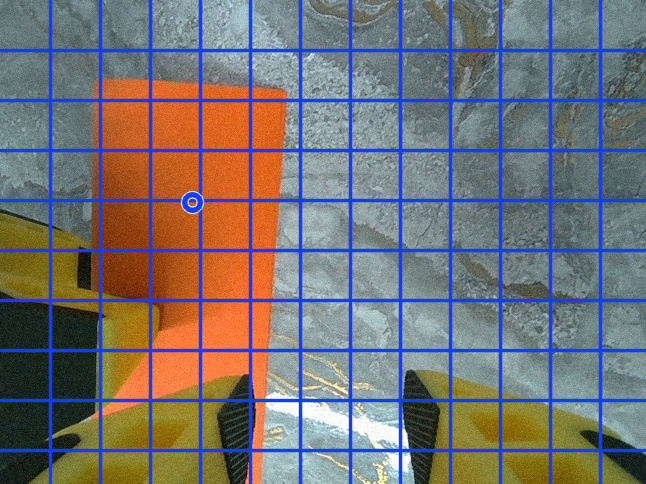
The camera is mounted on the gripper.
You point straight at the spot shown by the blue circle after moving 56mm left and 17mm up.
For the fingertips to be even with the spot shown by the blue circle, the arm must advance 87mm.
